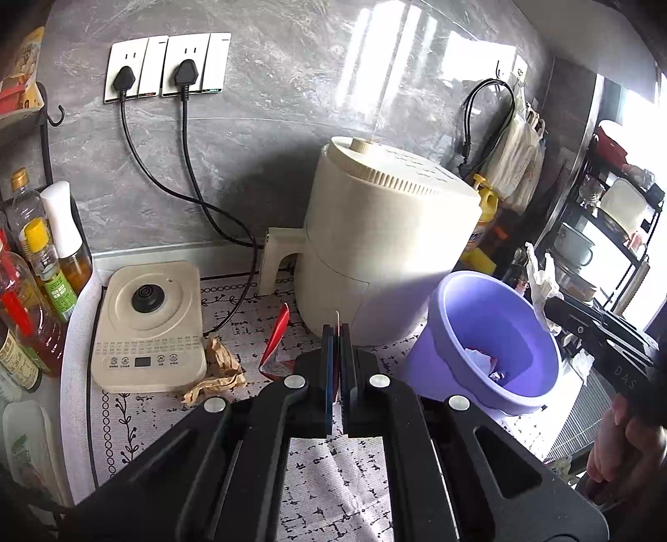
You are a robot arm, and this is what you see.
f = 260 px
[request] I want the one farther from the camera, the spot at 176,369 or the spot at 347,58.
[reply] The farther one is the spot at 347,58.
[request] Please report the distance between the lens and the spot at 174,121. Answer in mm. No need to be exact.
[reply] 259 millimetres from the camera.
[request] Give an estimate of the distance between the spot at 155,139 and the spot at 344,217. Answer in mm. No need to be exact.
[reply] About 290 millimetres.
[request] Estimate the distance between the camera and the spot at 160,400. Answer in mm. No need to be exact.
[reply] I'd estimate 231 millimetres.
